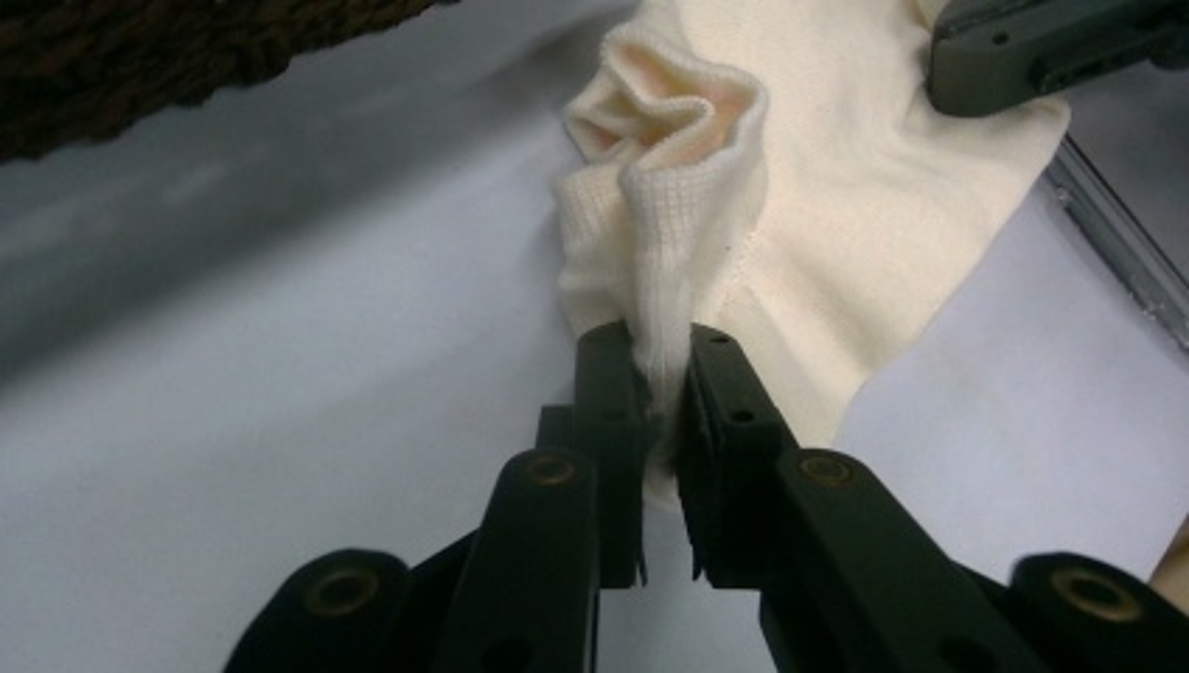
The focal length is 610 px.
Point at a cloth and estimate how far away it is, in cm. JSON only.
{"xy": [786, 206], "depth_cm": 10.9}
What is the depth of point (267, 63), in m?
0.103
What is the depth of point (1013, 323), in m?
0.149
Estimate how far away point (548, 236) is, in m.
0.118
